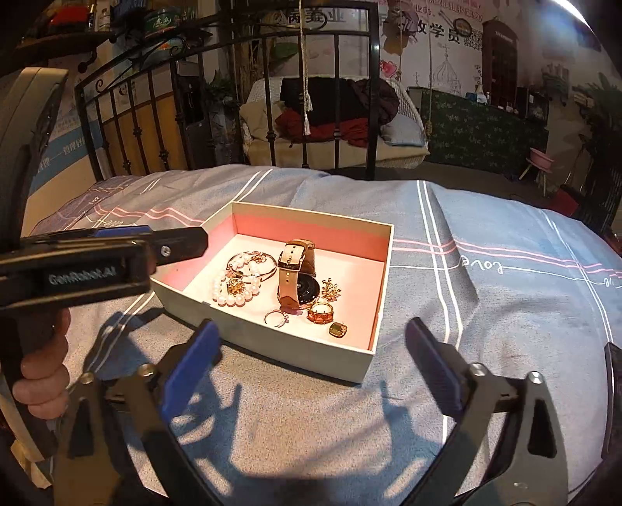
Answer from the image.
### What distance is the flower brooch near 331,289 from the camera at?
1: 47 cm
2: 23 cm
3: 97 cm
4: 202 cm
2

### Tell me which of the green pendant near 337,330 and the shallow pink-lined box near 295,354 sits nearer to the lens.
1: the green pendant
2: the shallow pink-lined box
2

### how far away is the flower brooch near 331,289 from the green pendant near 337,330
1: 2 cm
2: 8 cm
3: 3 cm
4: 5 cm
4

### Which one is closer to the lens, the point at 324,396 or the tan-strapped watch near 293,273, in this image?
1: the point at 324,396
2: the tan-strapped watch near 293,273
1

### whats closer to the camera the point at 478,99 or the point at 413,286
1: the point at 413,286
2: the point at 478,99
1

